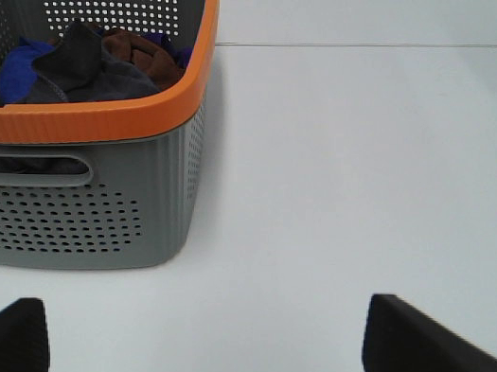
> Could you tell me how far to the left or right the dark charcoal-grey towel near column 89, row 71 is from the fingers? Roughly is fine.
11 cm left.
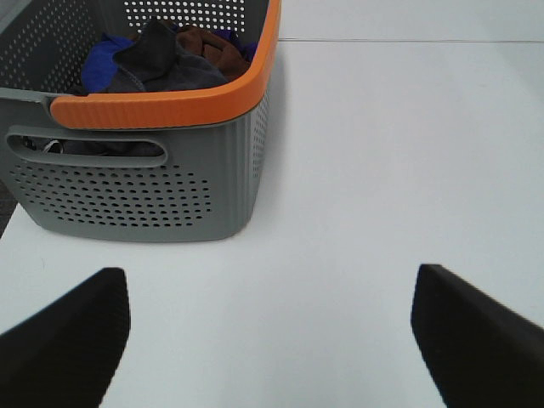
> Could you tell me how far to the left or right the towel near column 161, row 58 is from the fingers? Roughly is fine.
11 cm left.
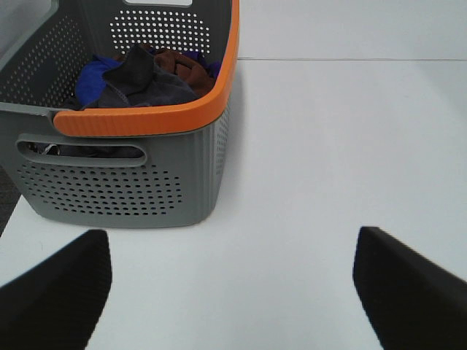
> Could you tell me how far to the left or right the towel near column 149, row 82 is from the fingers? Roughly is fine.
11 cm left.
